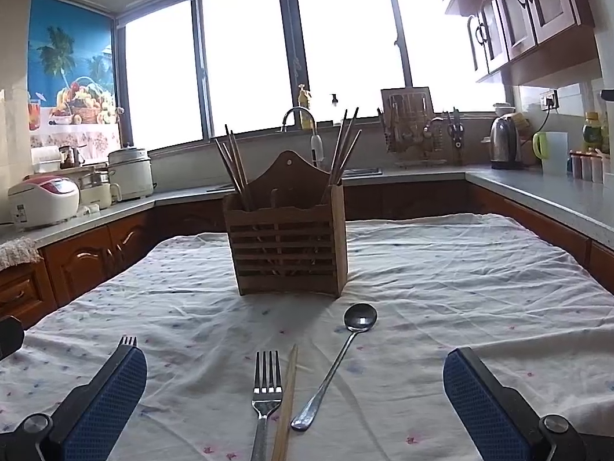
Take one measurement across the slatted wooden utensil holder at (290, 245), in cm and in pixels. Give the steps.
Actual size ≈ 19.1 cm
Edge pixels: (281, 154), (288, 291)
Apparent size = √((288 − 281)² + (291 − 154)²) = 137 px
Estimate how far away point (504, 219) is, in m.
0.649
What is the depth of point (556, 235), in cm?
57.1
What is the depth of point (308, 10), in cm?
194.0
